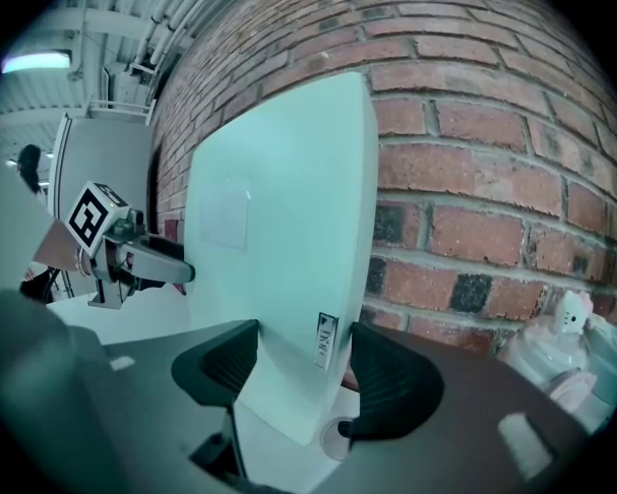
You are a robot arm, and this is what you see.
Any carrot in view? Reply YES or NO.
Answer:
NO
Is there a small label in view? Reply YES or NO.
Answer:
YES
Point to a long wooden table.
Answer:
not in the image
Let me know the depth of the box @ 282,245.
Answer:
8.8 centimetres
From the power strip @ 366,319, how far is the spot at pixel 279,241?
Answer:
no power strip visible
